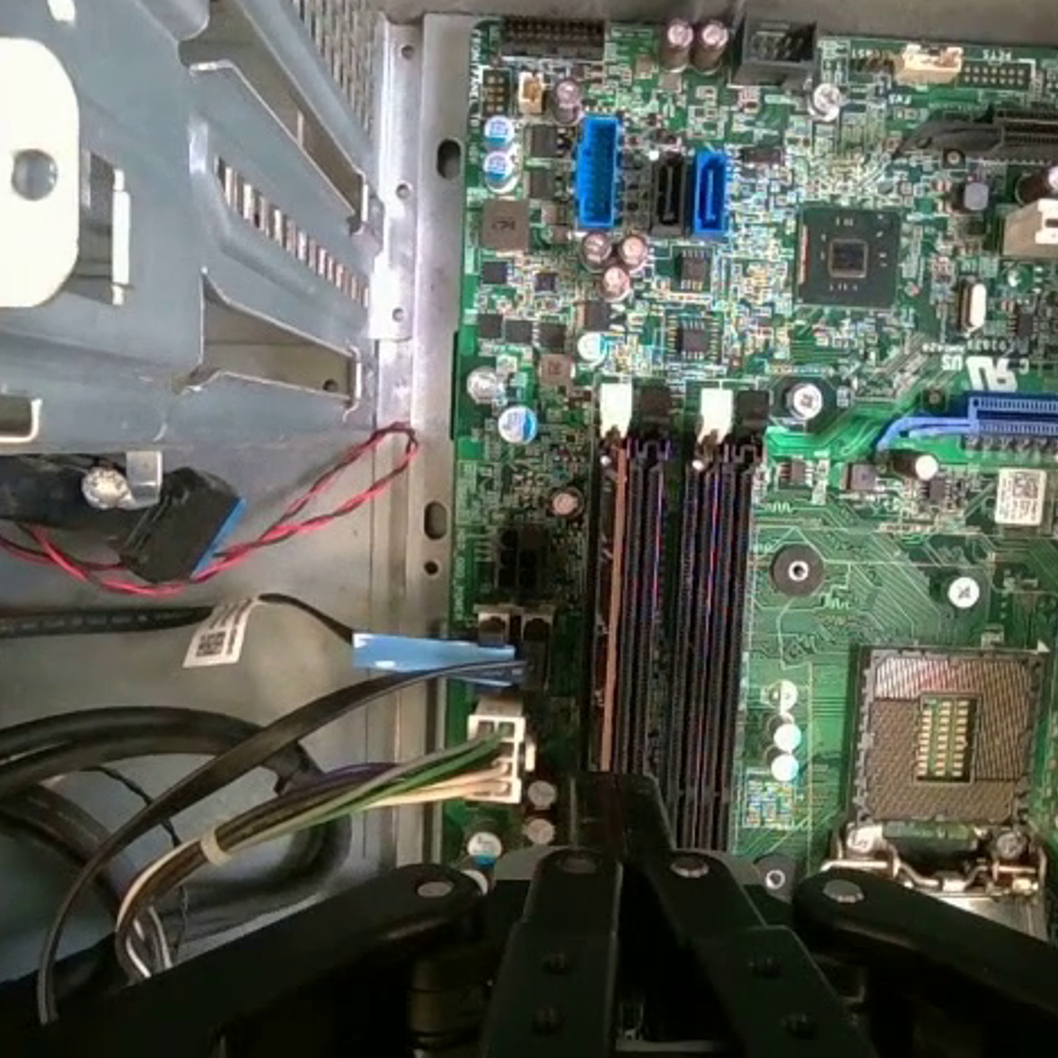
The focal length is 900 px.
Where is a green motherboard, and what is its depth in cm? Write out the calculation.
Position in the image: (889, 483)
Edges: (860, 835), (870, 39)
Size in the image = sqrt((870 - 860)^2 + (835 - 39)^2) = 796 px
Physical size: about 18.2 cm
Distance from the camera = focal length * physical size / size in the image = 900 * 18.2 / 796 = 20.6 cm
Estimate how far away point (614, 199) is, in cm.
19.6
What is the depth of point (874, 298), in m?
0.200
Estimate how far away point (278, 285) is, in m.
0.129
